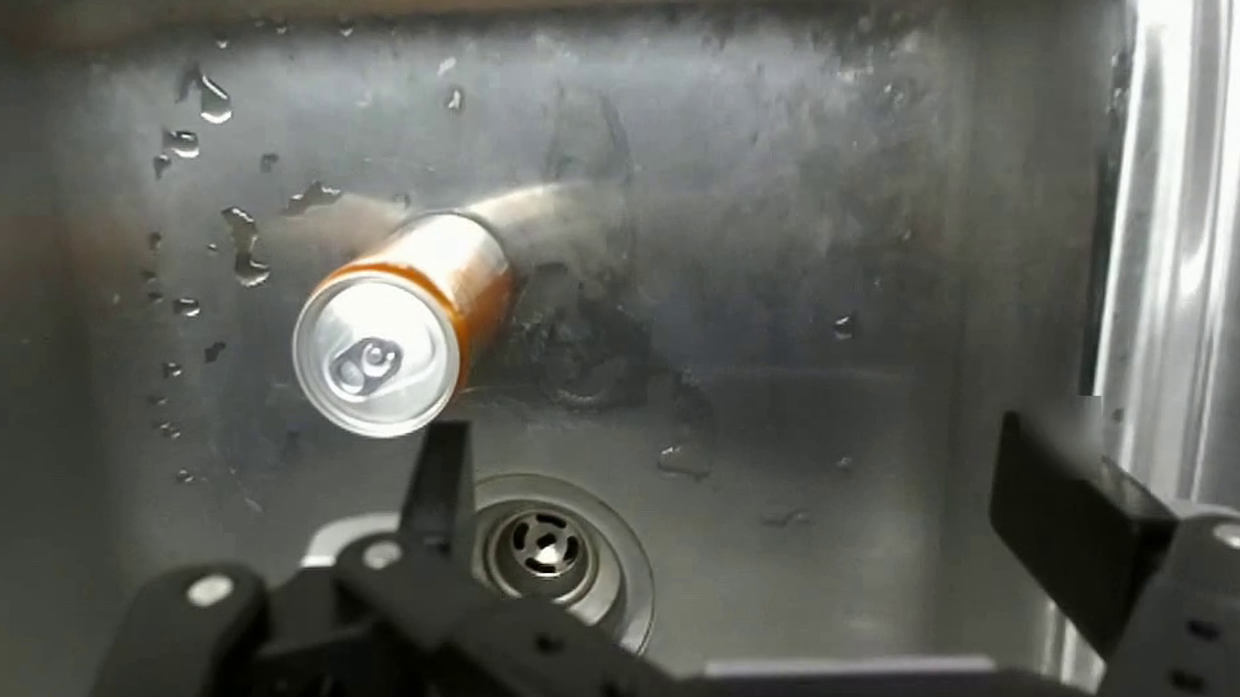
Q1. Before I do anything, I need to know how wide the can is.
A1. Somewhere near 51 mm.

Q2. How far off is the can from whoever took this picture?
A2. Somewhere near 300 mm.

